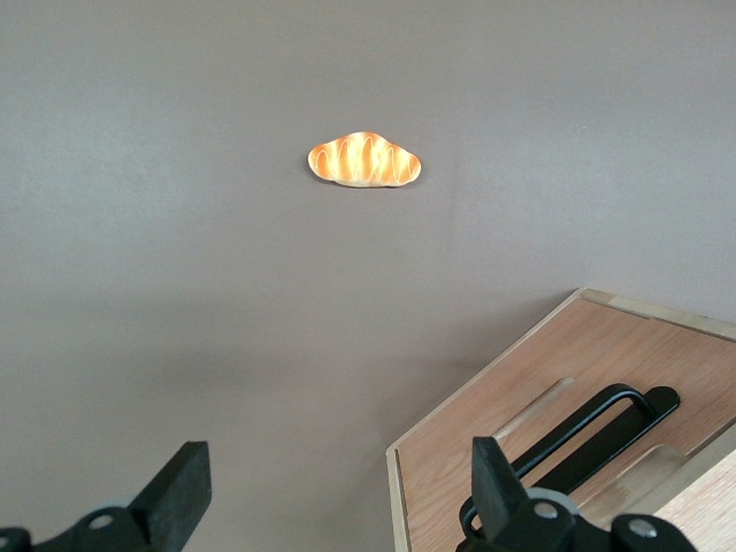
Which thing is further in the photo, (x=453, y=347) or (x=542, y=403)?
(x=453, y=347)

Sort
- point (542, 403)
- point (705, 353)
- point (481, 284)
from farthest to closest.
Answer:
1. point (481, 284)
2. point (542, 403)
3. point (705, 353)

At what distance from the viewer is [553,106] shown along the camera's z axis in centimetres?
55.0

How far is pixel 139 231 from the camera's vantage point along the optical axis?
0.56 meters

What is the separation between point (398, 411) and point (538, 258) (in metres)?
0.27

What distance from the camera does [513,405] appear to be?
46.3 centimetres

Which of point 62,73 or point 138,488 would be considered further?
point 138,488

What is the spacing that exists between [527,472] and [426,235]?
31.5cm

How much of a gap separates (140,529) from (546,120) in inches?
23.03

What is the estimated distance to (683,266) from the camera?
57.5 centimetres

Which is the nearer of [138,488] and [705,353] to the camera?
[705,353]

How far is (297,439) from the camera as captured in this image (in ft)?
1.93

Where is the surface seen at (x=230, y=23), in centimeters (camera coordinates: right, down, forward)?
(-16.9, -31.1, 53.1)

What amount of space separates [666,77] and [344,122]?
1.321 feet

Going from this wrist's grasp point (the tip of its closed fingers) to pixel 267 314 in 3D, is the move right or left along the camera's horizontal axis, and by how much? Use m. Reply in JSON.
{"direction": "left", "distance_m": 0.121}

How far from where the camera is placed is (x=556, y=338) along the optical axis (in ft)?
1.69

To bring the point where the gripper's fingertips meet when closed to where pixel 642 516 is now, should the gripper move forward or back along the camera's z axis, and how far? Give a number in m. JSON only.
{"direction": "back", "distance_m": 0.065}

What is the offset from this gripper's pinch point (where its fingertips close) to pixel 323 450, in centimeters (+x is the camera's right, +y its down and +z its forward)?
(-5.1, 17.0, 42.8)

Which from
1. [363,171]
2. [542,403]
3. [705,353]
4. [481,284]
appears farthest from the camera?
[481,284]

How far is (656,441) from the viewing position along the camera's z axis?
0.30 m

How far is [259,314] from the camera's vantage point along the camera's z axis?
1.869ft

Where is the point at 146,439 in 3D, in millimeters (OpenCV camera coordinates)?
(-297, 208, 586)

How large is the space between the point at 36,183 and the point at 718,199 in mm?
857

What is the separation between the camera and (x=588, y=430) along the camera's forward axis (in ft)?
1.15

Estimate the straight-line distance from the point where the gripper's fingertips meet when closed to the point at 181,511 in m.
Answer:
0.06

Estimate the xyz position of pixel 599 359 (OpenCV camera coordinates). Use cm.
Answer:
(21.6, 7.3, 42.1)

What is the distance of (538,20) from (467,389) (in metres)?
0.46
